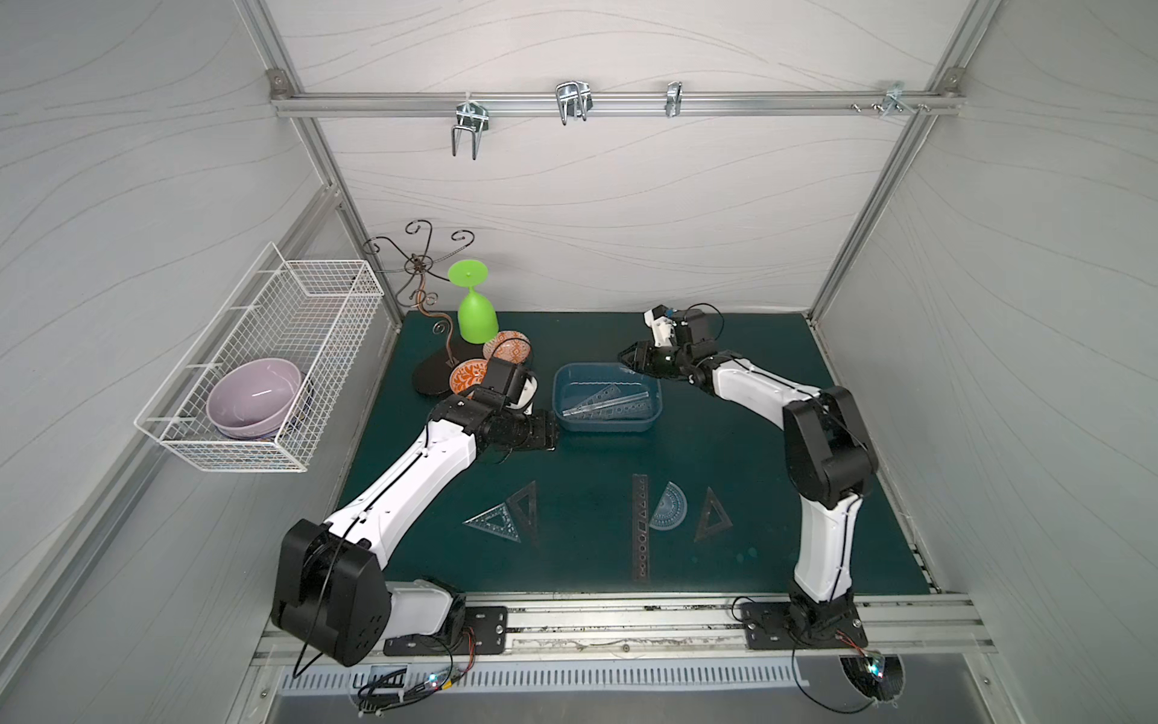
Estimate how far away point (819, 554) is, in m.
0.612
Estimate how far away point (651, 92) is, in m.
0.833
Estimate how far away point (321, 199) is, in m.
0.906
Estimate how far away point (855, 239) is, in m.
1.056
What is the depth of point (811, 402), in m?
0.582
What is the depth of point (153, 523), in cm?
58.0
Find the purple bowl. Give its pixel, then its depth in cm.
(251, 400), 62.3 cm
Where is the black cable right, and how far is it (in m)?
(737, 600), 0.764 m
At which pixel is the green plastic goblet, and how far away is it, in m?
(477, 324), 0.921 m
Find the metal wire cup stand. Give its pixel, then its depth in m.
(432, 374), 1.074 m
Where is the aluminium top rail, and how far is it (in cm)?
(284, 105), 78.6 cm
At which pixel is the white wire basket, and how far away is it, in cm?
(263, 384), 62.6 cm
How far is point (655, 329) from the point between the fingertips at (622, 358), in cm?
10.8
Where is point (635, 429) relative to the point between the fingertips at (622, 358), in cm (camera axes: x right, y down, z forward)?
3.1, 16.1, 3.5
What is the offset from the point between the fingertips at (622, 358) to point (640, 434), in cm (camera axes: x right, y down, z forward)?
4.2, 17.3, 3.1
